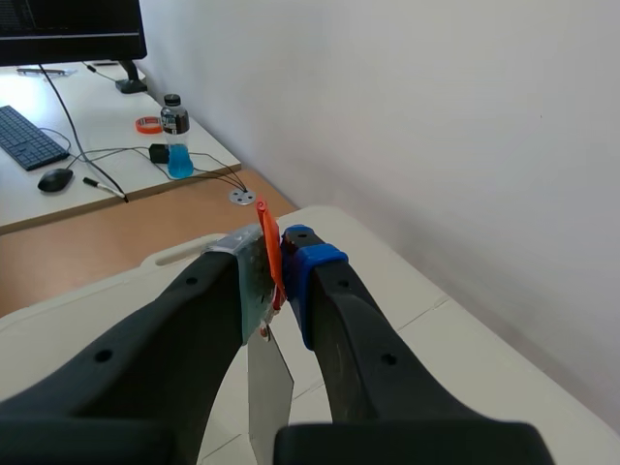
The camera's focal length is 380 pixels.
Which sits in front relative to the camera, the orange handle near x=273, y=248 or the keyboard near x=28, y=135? Between the orange handle near x=273, y=248 and the keyboard near x=28, y=135, the lens is nearest to the orange handle.
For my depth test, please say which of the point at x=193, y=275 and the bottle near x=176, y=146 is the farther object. Of the point at x=193, y=275 and the bottle near x=176, y=146, the more distant from the viewpoint is the bottle near x=176, y=146.
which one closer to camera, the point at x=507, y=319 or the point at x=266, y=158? The point at x=507, y=319 and the point at x=266, y=158 differ in depth, and the closer of them is the point at x=507, y=319.
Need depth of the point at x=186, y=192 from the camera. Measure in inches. The point at x=186, y=192 sits 40.8 in from the camera.
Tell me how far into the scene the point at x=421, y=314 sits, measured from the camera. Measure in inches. The camera sees the point at x=421, y=314 at a depth of 20.3 in.
